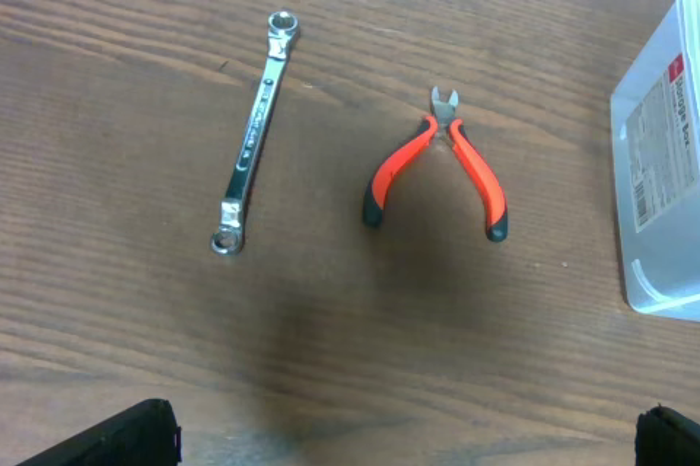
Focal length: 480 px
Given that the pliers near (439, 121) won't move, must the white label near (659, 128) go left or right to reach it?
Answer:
left
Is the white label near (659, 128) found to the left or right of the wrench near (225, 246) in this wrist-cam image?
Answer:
right
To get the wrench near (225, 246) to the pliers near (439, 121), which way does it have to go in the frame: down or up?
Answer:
up
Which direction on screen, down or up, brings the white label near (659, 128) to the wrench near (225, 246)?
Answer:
down
